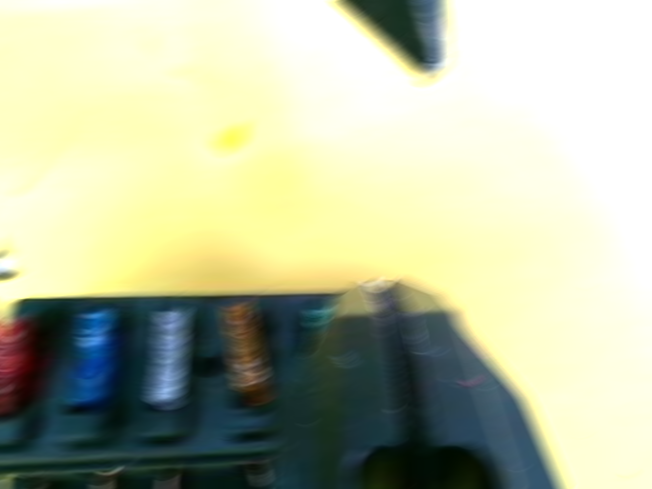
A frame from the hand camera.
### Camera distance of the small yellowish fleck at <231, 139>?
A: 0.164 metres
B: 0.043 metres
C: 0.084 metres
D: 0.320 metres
A

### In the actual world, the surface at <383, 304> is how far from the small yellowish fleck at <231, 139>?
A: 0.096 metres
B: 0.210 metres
A

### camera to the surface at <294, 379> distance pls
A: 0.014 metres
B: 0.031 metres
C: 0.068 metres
C

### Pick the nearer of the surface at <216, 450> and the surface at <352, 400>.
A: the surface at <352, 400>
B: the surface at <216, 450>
A

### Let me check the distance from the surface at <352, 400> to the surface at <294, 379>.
0.010 metres

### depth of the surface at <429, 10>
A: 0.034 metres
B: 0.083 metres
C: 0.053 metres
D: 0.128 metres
B

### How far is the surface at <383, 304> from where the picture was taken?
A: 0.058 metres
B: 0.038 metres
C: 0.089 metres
C

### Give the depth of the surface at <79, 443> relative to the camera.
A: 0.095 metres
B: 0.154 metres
A

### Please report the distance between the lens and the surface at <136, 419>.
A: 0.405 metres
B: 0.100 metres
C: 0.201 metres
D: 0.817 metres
B

